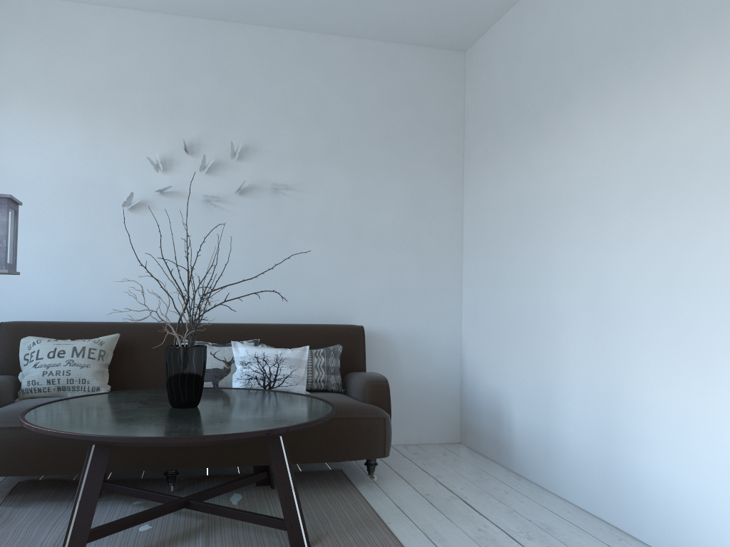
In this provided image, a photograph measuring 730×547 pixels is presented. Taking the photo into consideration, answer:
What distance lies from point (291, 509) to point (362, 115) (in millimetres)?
2796

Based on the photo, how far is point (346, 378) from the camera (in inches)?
154

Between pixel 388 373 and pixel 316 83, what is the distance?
2040 millimetres

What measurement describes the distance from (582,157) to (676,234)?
0.78m

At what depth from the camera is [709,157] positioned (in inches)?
91.9

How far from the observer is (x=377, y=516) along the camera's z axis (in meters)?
2.88

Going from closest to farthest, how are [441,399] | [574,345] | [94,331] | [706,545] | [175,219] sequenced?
1. [706,545]
2. [574,345]
3. [94,331]
4. [175,219]
5. [441,399]

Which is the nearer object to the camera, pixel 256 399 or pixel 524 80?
pixel 256 399

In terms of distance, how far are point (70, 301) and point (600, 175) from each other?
3.11 m

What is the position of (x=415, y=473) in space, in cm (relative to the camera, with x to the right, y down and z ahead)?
(29, 109, 363)

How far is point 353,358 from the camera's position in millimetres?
4019

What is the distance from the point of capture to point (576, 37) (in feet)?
10.5

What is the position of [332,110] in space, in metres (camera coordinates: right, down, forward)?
(-0.22, -1.20, 4.31)

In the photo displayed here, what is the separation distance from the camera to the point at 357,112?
14.3 feet

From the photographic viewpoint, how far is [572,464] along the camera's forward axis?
314cm

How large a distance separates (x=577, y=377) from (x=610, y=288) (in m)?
0.50

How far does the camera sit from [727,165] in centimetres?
225

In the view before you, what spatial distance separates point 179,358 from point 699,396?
2075 millimetres

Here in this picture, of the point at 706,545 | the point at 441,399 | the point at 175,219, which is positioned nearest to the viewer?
the point at 706,545

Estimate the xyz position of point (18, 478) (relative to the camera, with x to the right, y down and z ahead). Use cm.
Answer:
(-185, 104, 338)

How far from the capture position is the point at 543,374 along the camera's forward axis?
342 cm

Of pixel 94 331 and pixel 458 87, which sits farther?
pixel 458 87
